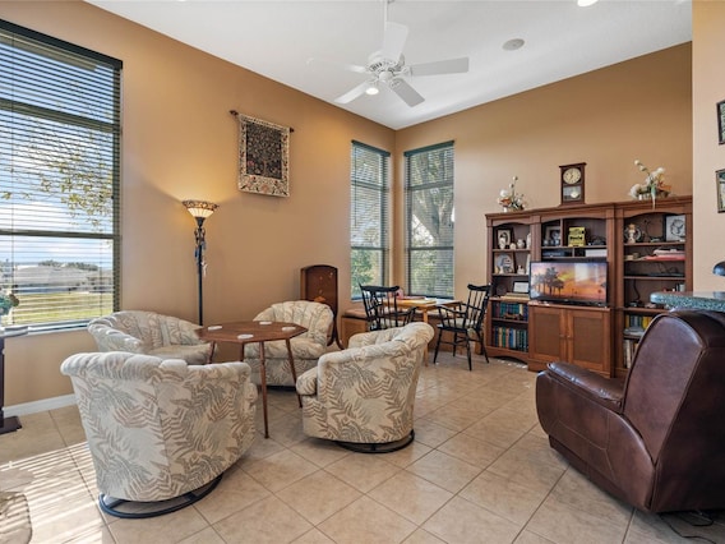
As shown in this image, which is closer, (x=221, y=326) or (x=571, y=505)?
(x=571, y=505)

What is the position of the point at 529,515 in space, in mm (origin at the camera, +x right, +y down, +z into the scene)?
(886, 1302, 2060)

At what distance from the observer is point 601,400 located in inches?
84.3

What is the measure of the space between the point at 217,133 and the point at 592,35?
4.25 metres

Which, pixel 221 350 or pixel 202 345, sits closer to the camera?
pixel 202 345

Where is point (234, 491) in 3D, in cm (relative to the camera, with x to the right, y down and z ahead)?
(-76, 129, 218)

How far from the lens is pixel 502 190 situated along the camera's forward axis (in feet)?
17.8

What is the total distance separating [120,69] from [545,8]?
4.16 meters

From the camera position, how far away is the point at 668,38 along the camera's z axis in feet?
13.8

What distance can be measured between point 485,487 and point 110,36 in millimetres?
5016

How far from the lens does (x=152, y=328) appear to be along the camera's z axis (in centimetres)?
358

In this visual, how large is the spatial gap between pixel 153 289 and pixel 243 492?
2.54 meters

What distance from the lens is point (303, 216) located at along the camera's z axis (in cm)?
539

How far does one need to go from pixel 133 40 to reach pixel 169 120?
806 millimetres

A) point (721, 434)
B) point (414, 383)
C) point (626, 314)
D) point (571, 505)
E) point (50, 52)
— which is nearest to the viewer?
point (721, 434)

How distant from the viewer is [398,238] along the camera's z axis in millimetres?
6821

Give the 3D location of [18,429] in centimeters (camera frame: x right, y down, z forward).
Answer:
(-276, 127, 289)

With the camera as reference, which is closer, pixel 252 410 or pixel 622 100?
pixel 252 410

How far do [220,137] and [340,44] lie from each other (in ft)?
5.69

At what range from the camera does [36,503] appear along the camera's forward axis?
203 cm

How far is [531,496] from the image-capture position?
2.22 meters

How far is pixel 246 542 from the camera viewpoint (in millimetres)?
1793

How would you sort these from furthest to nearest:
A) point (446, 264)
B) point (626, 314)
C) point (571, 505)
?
point (446, 264) > point (626, 314) > point (571, 505)
